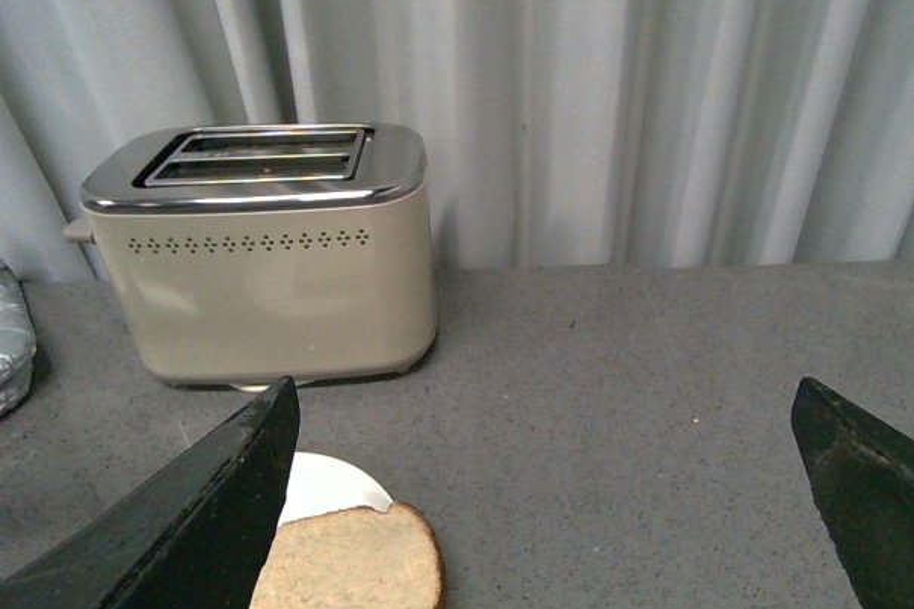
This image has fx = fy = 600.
Right or left: which way to slide the gripper toward the bread? Tell me briefly.
=> Left, judging by the image.
Where is the toaster left-right relative to the gripper fingers, and how far (mm)? Tell me briefly.
=> About 167 millimetres to the left, I think.
Along the gripper's pointing direction, would the toaster lie beyond a 200 millimetres advance?
=> yes
State the up/down offset of the bread from the gripper's pointing line in the gripper's frame. Measure in mm. Tell me briefly.
=> A correction of 261 millimetres down.
